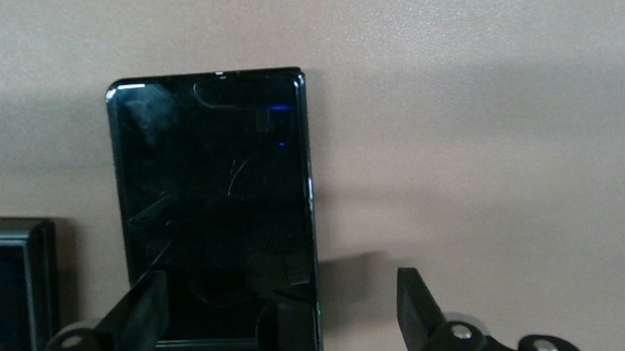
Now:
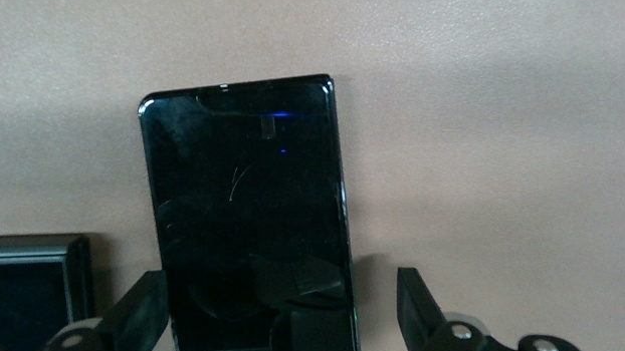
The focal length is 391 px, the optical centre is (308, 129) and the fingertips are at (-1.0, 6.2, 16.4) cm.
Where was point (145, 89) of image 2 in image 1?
[115, 75]
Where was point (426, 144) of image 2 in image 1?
[398, 142]
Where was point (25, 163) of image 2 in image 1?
out of view
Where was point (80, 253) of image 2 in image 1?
[44, 237]
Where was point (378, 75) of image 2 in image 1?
[351, 71]
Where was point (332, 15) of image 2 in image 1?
[307, 8]
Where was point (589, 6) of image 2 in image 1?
[567, 10]
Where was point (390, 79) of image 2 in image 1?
[363, 75]
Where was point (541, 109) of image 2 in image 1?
[514, 111]
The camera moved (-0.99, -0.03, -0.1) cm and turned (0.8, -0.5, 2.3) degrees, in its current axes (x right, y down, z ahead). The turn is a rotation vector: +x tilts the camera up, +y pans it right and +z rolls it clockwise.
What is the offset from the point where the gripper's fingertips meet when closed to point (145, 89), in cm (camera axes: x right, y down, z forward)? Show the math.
Match in image 1: (115, 75)
Lens distortion: small
With the camera's turn undone = (115, 75) rotated by (-0.8, 0.5, -2.3) degrees = (118, 88)
Shift in x = 118 - 145 = -27 px
Pixels from centre = 118 - 308 = -190 px
Depth = (focal length * move right - pixels from centre * move ahead) / shift = (391 * (-0.99) - (-190) * (-0.1)) / (-27) = (-387.09 - 19) / (-27) = -406.09 / (-27) = 15.0 cm
Right of the camera = (x - centre x) * depth / focal length = (145 - 308) * 15.0 / 391 = -6.3 cm
Down from the camera = (y - centre y) * depth / focal length = (89 - 129) * 15.0 / 391 = -1.5 cm
Offset = (right, down, depth) - fingertips = (-6.3, -1.5, 15.0) - (-1.0, 6.2, 16.4) = (-5.3, -7.7, -1.4) cm
Between the fingers? no
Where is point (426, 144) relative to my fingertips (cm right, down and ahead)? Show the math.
Match in image 1: (398, 142)
Lens distortion: small
With the camera's turn undone = (398, 142) rotated by (-0.8, 0.5, -2.3) degrees = (402, 144)
Shift in x = 402 - 426 = -24 px
Pixels from centre = 402 - 308 = 94 px
Depth = (focal length * move right - pixels from centre * move ahead) / shift = (391 * (-0.99) - 94 * (-0.1)) / (-24) = (-387.09 - (-9.4)) / (-24) = -377.69 / (-24) = 15.7 cm
Right of the camera = (x - centre x) * depth / focal length = (426 - 308) * 15.7 / 391 = 4.7 cm
Down from the camera = (y - centre y) * depth / focal length = (144 - 129) * 15.7 / 391 = 0.6 cm
Offset = (right, down, depth) - fingertips = (4.7, 0.6, 15.7) - (-1.0, 6.2, 16.4) = (5.7, -5.6, -0.7) cm
Between the fingers? no
